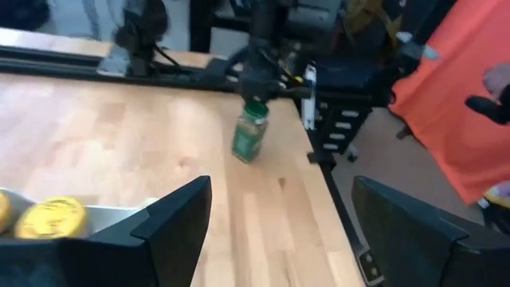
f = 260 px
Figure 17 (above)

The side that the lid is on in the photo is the left.
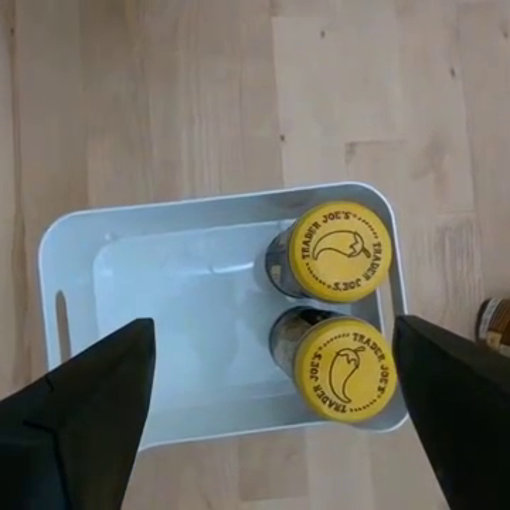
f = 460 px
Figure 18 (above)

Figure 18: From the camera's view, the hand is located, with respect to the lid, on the left.
